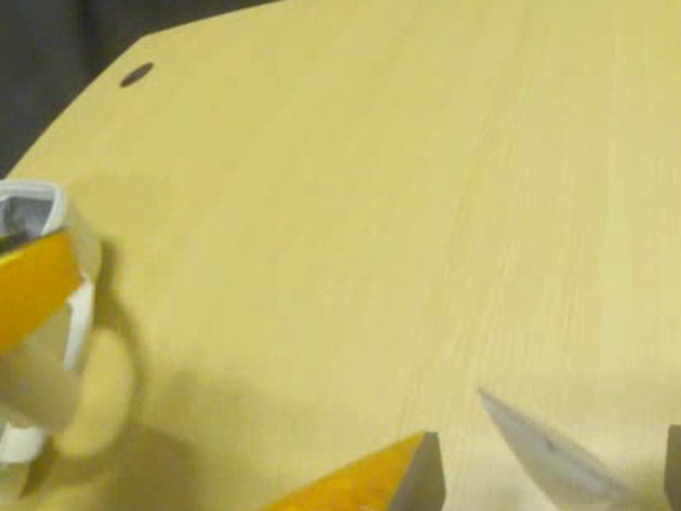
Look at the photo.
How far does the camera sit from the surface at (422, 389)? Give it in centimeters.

The surface at (422, 389) sits about 22cm away.

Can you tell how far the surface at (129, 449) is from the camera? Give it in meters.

Around 0.27m.

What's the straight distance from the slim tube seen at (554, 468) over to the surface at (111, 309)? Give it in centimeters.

My estimate is 34cm.

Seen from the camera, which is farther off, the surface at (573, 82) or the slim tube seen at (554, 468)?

The surface at (573, 82).

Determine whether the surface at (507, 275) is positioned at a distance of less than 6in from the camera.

Nope.

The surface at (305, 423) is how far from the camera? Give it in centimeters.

About 24cm.

